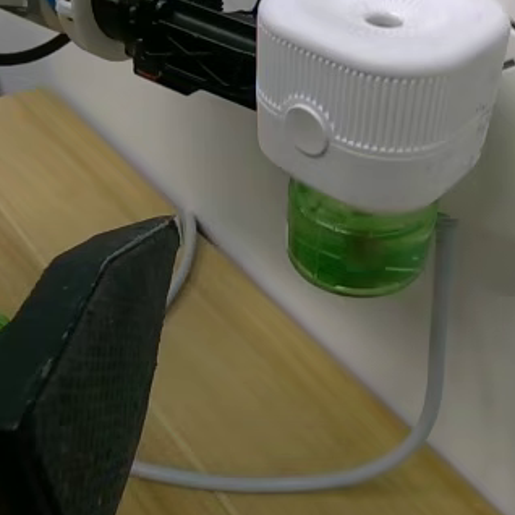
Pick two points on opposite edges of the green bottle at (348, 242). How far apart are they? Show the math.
Real size ≈ 4.2 cm
Edges: (288, 232), (426, 256)
Size in the image = sqrt((426 - 288)^2 + (256 - 232)^2) = 140 px
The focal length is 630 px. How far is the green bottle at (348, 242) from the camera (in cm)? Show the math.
Distance from the camera = focal length * real size / size in the image = 630 * 4.2 / 140 = 18.9 cm
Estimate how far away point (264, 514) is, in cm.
29.8
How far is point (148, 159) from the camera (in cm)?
48.6
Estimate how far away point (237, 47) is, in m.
0.200
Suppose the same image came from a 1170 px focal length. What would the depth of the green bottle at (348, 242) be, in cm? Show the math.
Distance from the camera = focal length * real size / size in the image = 1170 * 4.2 / 140 = 35.1 cm
